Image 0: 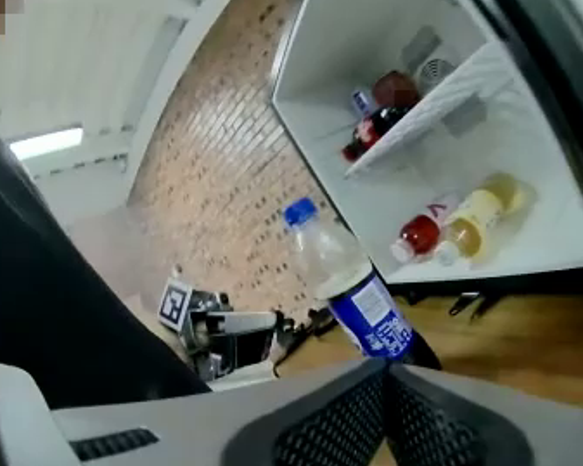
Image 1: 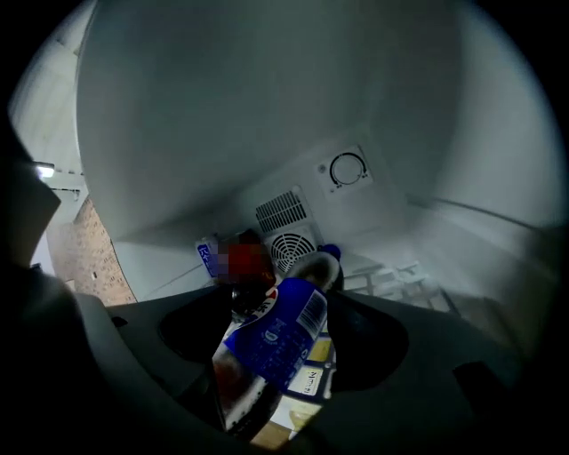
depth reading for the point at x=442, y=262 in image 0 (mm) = 286
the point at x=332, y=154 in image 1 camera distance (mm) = 157
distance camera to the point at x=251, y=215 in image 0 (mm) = 1843
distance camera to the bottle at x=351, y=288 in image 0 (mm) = 221
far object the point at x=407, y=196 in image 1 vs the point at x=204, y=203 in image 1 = point at x=204, y=203 in image 1
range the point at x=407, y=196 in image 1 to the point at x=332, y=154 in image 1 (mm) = 113
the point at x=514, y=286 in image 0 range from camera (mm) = 231
